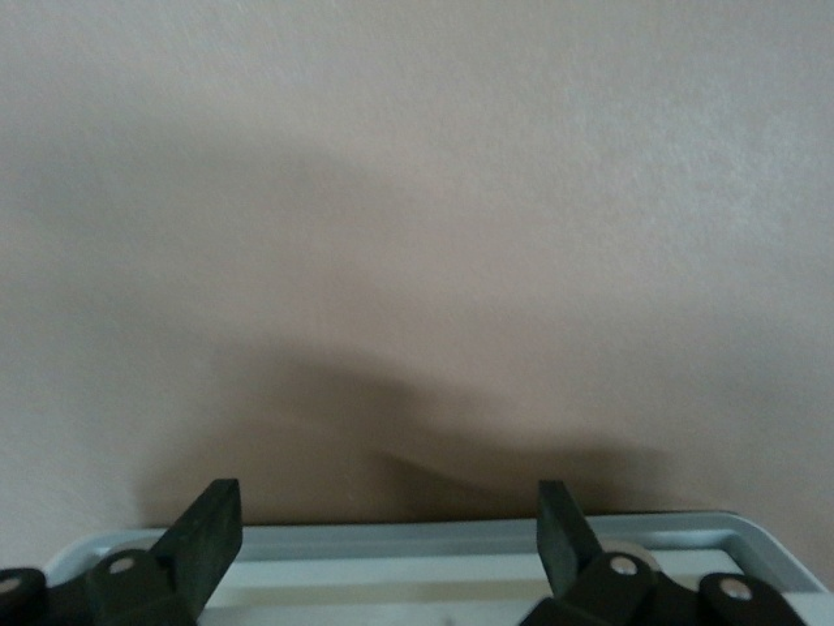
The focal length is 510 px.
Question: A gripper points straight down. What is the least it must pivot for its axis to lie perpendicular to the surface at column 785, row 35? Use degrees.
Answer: 0 degrees

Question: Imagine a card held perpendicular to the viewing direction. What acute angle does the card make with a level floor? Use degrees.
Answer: 17 degrees

